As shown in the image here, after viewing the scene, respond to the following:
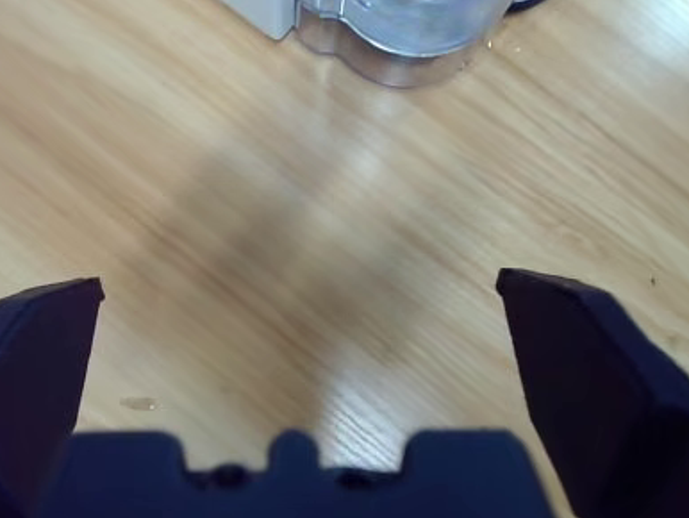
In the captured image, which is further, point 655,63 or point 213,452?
point 655,63

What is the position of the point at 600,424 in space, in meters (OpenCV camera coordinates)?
(0.041, 0.027, 0.087)

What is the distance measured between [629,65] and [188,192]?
19.0cm

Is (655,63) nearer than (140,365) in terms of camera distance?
No

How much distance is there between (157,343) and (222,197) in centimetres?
6.5

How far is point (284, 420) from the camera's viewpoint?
20.8 cm

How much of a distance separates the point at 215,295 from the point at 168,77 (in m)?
0.093

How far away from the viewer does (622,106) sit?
9.32 inches

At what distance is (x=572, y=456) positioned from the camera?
0.094 m

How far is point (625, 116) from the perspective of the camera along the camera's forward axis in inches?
9.30

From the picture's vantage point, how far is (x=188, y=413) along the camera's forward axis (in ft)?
0.670

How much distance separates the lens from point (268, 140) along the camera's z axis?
22.2 cm

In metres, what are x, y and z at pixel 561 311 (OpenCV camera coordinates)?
(0.040, 0.010, 0.102)

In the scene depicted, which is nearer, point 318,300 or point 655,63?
point 318,300

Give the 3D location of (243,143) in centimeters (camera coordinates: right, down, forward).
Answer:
(-4.2, -4.7, 22.1)

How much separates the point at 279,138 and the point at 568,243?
0.412 feet

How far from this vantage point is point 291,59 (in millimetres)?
228

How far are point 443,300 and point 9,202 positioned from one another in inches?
7.19

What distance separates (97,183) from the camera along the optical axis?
0.213 m

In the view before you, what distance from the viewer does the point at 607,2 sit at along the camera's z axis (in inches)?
9.54

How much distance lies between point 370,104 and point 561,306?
0.148m
